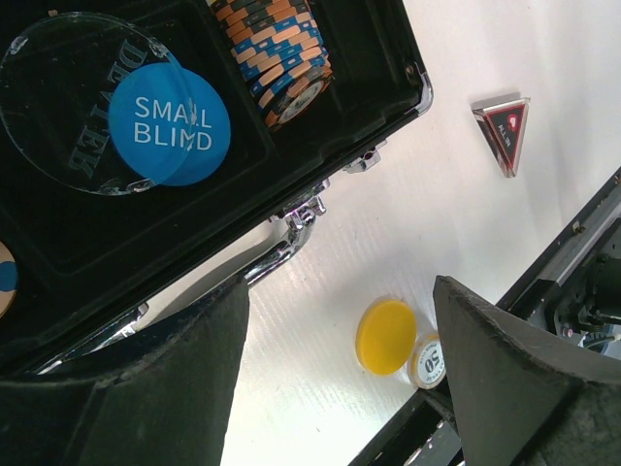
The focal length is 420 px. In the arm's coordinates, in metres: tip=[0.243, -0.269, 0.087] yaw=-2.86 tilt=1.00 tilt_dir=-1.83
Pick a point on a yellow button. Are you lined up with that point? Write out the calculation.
Yellow button: pixel (384, 340)
Spot straight below the gripper: (245, 260)
Error right in the image ≈ 0.094 m
Error up in the image ≈ -0.060 m
Image right, in the arm's axes = (cos(yaw), sin(yaw)) = (cos(-2.86), sin(-2.86)) = (-0.961, -0.278)
Image up, in the arm's axes = (-sin(yaw), cos(yaw)) = (0.278, -0.961)
Move = error right × image right + error up × image up = 0.094 × (-0.961, -0.278) + (-0.060) × (0.278, -0.961) = (-0.107, 0.032) m
Goal = tip + move = (0.243, -0.269) + (-0.107, 0.032) = (0.136, -0.237) m
Distance to move = √((-0.107)² + 0.032²) = 0.112 m
Lined up (within 0.02 m)? 0.112 ≥ 0.02, so no
